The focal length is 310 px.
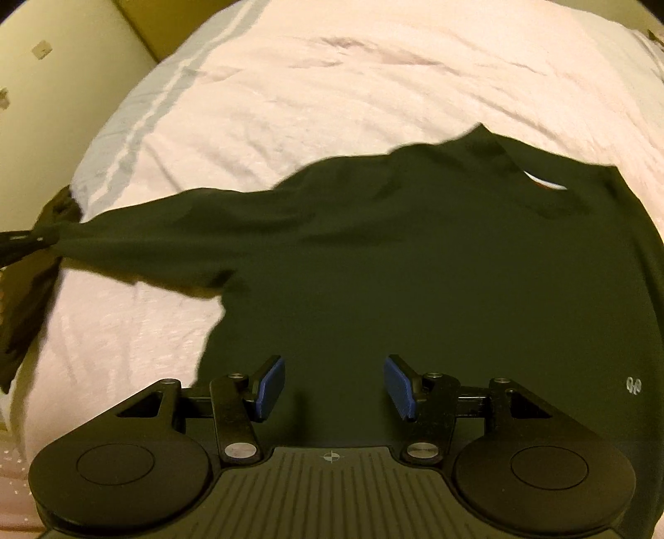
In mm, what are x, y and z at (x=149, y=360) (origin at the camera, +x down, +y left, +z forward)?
(70, 172, 242)

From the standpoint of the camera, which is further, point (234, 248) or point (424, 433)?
point (234, 248)

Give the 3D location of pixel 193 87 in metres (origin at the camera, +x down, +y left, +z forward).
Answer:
(-0.378, 0.272, 0.457)

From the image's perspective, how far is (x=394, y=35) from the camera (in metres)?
0.380

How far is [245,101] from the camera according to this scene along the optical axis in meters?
0.382

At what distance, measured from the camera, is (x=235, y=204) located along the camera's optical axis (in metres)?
0.285

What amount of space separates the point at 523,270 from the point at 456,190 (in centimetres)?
8.8

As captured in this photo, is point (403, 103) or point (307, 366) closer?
point (307, 366)

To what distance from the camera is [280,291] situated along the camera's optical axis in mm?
236

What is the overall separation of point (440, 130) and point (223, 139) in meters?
0.269

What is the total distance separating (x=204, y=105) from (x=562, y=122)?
516mm

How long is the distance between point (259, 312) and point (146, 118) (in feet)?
1.712

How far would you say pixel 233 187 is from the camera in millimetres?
306

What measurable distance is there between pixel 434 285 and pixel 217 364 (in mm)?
174

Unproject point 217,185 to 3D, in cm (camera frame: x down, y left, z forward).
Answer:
(-11.1, 13.2, 31.5)

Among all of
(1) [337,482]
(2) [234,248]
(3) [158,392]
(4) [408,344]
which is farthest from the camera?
(2) [234,248]

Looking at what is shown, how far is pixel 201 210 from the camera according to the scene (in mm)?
294

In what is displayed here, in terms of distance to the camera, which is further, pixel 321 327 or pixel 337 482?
pixel 321 327

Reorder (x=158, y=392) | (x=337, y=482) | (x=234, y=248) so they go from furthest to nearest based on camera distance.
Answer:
(x=234, y=248)
(x=158, y=392)
(x=337, y=482)

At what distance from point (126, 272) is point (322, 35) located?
50.4 cm

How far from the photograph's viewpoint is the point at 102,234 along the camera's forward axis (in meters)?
0.329

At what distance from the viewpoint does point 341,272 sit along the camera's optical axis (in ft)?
0.761

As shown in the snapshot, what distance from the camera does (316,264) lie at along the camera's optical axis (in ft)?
0.787
